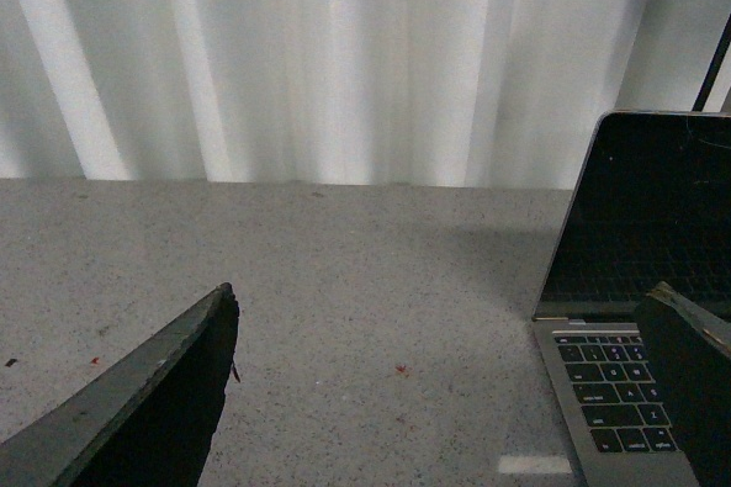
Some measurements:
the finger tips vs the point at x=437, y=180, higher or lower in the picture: Lower.
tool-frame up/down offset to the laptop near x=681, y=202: 4 in down.
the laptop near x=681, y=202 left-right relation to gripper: Right.
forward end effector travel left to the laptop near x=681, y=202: 9 in.
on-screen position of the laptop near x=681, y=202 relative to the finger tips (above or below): Above.
